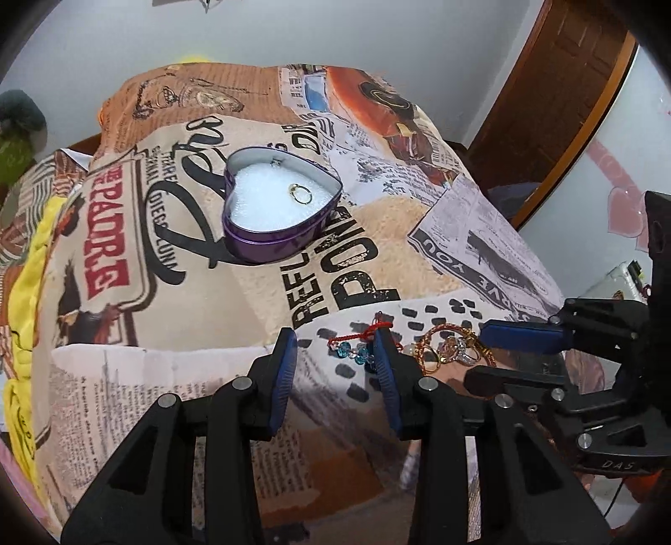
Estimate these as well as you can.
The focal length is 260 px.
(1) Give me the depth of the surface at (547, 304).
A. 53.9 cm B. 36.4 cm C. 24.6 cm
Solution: C. 24.6 cm
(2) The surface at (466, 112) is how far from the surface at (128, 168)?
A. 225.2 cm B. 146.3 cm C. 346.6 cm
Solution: A. 225.2 cm
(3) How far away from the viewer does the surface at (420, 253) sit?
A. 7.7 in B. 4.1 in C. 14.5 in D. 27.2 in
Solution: A. 7.7 in
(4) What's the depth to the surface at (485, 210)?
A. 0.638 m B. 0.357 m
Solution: B. 0.357 m
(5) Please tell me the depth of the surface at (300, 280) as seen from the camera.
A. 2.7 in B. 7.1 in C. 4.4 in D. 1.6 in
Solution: B. 7.1 in
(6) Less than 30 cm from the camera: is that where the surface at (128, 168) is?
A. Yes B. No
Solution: A. Yes
